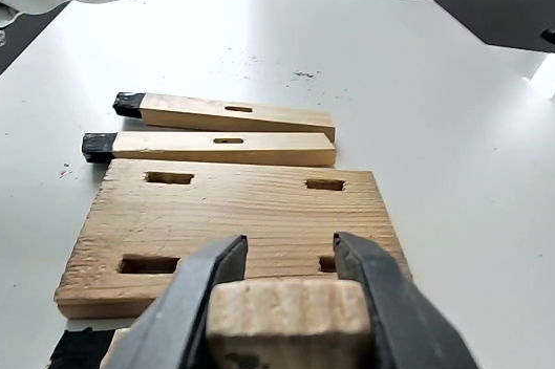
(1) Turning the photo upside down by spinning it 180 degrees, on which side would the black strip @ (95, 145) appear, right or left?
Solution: Right.
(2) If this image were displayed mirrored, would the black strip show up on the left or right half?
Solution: Right.
